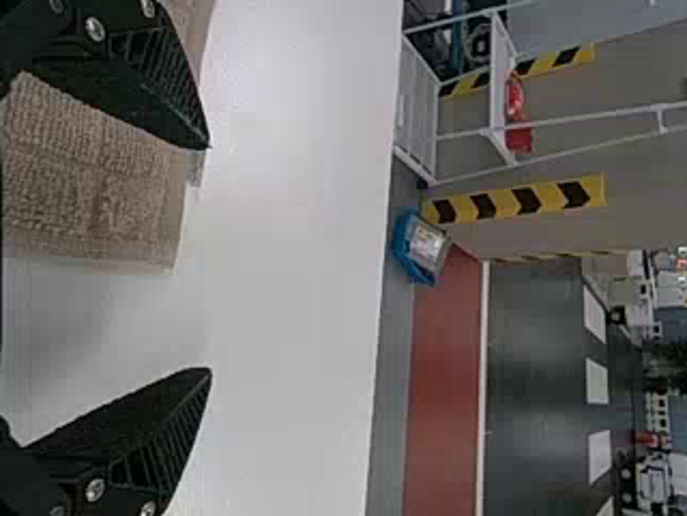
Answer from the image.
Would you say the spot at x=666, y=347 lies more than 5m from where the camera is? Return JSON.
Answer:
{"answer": true}
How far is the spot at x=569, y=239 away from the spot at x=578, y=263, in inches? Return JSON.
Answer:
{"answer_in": 158.8}
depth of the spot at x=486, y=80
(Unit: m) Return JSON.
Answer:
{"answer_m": 2.139}
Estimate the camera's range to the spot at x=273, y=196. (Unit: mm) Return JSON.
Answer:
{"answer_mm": 283}
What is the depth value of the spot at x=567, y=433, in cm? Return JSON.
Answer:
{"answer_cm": 456.1}
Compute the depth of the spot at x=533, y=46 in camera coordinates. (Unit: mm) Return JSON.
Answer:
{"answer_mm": 2215}
